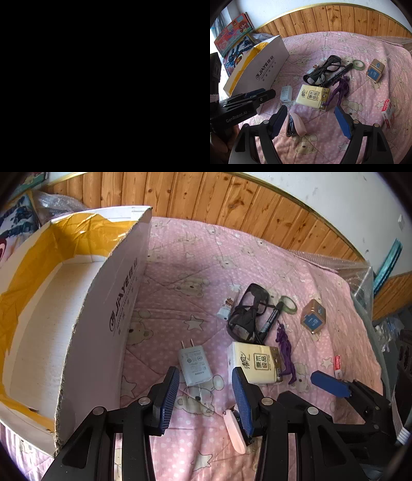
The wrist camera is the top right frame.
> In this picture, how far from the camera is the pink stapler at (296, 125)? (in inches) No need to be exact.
Depth: 6 in.
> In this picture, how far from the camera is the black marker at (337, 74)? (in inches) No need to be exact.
Depth: 8 in.
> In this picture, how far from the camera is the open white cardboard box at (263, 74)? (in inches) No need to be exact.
Depth: 9 in.
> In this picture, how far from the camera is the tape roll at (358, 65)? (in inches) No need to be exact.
Depth: 9 in.
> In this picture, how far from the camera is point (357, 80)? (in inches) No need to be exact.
Depth: 8 in.
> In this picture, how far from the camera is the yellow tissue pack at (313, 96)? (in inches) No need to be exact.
Depth: 7 in.
